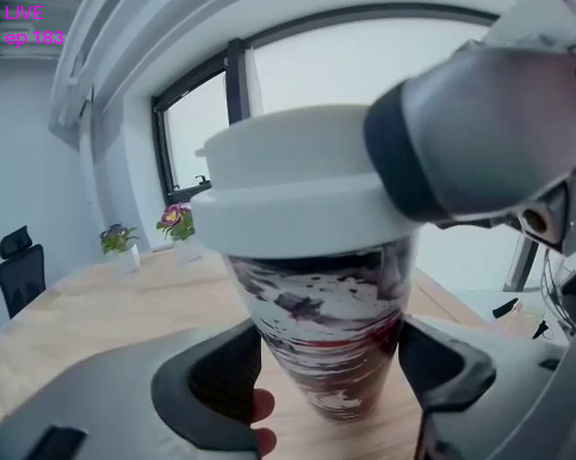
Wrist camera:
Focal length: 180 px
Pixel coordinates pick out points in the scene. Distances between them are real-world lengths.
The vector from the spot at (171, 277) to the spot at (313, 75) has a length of 42.5 inches.
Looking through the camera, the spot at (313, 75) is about 30.9 inches away.
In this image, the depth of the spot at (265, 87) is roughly 36.1 inches.
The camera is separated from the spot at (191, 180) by 55.2 inches.
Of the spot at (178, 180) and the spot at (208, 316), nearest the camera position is the spot at (208, 316).
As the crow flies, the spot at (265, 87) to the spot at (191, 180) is 35.5 inches.
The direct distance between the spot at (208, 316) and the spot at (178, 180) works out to 62.0 inches.
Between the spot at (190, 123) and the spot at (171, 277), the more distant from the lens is the spot at (190, 123).
